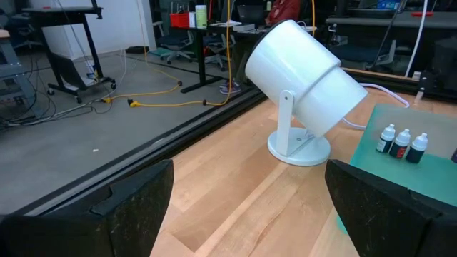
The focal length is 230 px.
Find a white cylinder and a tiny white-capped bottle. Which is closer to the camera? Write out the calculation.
White cylinder: at (290, 64), depth ≈ 30.2 cm
Tiny white-capped bottle: at (388, 135), depth ≈ 37.5 cm
Depths: 30.2 < 37.5
Answer: white cylinder
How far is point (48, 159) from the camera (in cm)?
150.2
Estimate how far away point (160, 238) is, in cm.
26.8
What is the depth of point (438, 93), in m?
0.573
